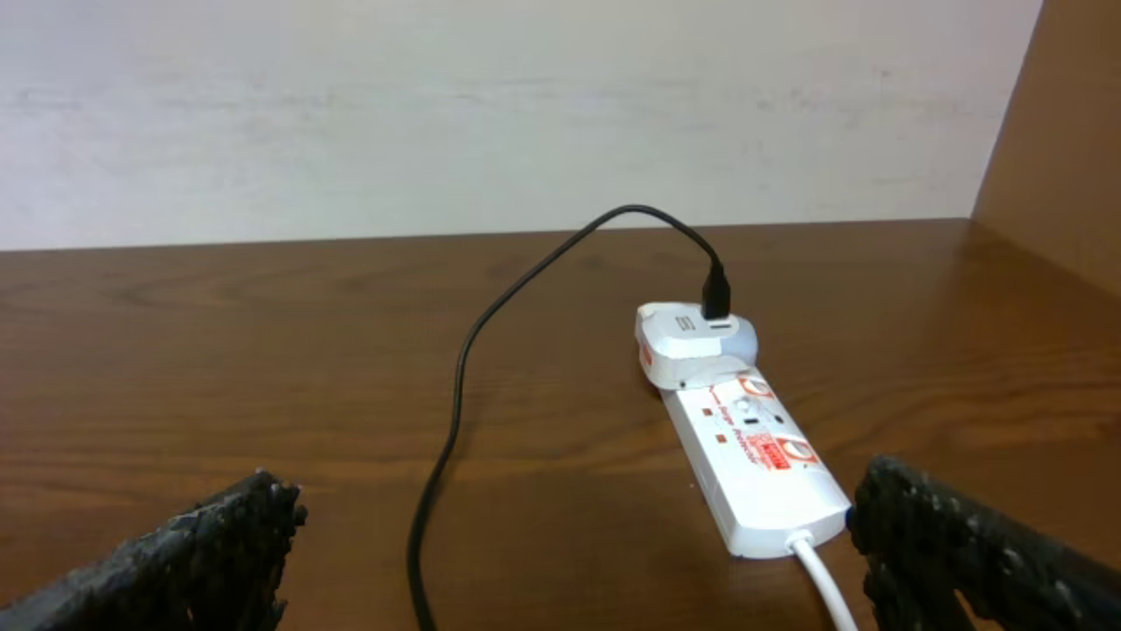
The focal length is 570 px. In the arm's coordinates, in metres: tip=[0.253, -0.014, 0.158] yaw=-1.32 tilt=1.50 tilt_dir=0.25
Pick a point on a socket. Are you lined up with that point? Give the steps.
Socket: at (745, 446)
Going straight down, the gripper lands: below the image
Error right in the image ≈ 0.102 m
Error up in the image ≈ 0.169 m
Image right, in the arm's axes = (cos(yaw), sin(yaw)) = (cos(-1.32), sin(-1.32)) = (0.248, -0.969)
Image up, in the arm's axes = (-sin(yaw), cos(yaw)) = (0.969, 0.248)
Move = error right · image right + error up · image up = 0.102 · (0.248, -0.969) + 0.169 · (0.969, 0.248) = (0.189, -0.057) m
Goal = tip + move = (0.253, -0.014) + (0.189, -0.057) = (0.442, -0.071) m
Length of the move = √(0.189² + (-0.057)²) = 0.197 m
Lined up (within 0.02 m)? 0.197 ≥ 0.02, so no
